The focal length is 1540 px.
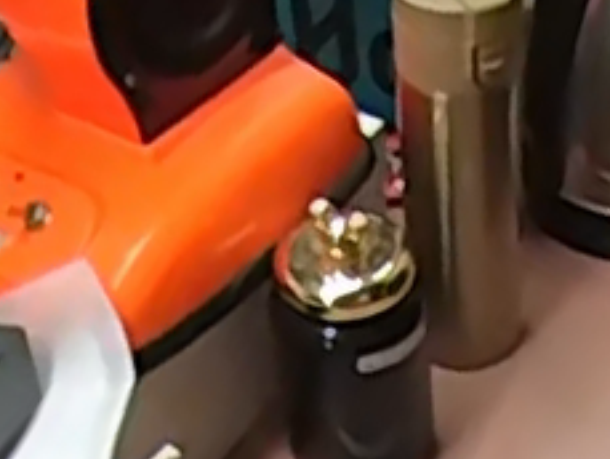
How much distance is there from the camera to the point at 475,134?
783mm

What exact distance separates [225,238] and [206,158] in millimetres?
40

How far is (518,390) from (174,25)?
28.2cm

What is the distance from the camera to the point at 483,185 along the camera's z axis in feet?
2.686

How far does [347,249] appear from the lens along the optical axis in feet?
2.398

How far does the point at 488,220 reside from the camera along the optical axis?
83.7cm

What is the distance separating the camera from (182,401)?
2.669ft

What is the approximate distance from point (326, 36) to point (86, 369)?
375 millimetres

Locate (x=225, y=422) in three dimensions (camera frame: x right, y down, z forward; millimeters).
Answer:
(-42, 102, 814)

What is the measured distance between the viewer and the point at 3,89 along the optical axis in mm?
767

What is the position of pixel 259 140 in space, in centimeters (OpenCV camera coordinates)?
(-2.2, -4.4, 77.3)

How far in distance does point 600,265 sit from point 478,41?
0.235 meters

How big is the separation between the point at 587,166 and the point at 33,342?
0.354m

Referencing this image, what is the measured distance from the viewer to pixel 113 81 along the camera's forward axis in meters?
0.707

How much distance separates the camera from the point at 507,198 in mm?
832

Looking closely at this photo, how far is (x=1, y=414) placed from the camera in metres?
0.687

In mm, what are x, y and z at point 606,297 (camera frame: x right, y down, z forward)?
(177, 39, 899)

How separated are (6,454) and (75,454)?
3.7cm
